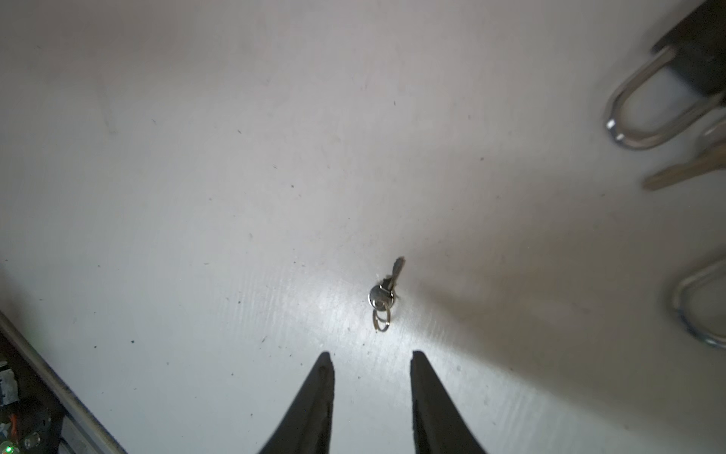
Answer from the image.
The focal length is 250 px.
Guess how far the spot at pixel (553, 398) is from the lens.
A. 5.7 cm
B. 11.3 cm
B. 11.3 cm
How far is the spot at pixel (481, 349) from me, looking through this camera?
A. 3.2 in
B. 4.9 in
B. 4.9 in
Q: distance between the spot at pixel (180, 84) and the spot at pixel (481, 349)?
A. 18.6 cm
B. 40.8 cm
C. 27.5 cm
C. 27.5 cm
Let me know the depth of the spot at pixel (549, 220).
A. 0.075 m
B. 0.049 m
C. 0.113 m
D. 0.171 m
C. 0.113 m
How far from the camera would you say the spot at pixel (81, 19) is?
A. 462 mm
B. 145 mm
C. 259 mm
C. 259 mm
